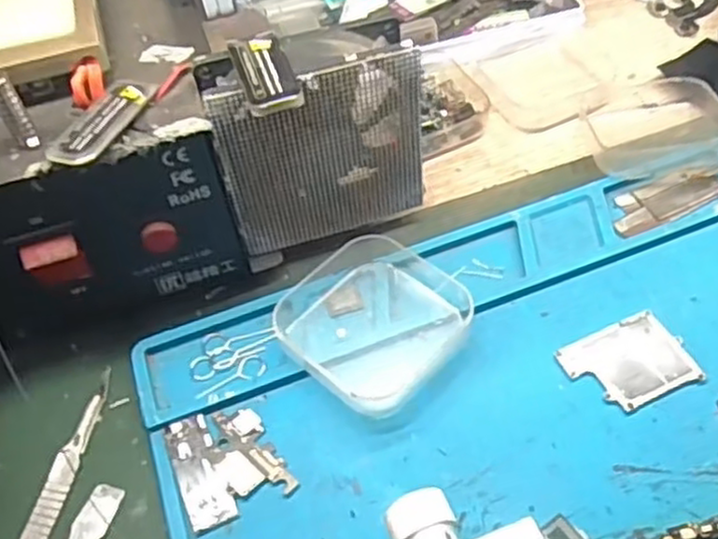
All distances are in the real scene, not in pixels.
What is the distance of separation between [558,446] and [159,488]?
14.2cm

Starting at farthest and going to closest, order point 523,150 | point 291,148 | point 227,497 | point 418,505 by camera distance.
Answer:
point 523,150 → point 291,148 → point 227,497 → point 418,505

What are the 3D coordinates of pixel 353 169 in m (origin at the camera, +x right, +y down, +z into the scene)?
(-0.002, -0.040, 0.302)

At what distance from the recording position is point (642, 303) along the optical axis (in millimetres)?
288

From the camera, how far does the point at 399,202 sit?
0.321m

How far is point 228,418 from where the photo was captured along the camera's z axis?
276mm

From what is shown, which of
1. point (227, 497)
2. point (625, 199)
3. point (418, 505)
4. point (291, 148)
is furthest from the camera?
point (625, 199)

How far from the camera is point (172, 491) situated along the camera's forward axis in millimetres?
261

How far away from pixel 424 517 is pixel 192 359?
4.65 inches

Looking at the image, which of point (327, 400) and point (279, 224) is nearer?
point (327, 400)

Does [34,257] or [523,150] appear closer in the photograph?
[34,257]

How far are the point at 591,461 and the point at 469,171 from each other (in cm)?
15.5

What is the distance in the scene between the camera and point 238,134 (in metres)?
0.271

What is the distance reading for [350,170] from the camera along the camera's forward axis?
30.1cm

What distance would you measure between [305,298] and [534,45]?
7.95 inches

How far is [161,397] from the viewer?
0.285 meters

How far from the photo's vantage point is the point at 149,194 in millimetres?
265

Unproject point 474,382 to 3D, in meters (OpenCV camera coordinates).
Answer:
(0.044, 0.043, 0.277)

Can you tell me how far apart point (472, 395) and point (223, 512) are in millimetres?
98

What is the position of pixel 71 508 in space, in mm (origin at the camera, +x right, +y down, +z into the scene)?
(-100, 84, 263)

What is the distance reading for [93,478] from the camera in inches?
10.65

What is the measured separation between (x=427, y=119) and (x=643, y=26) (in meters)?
0.148

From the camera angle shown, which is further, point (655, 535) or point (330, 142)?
point (330, 142)
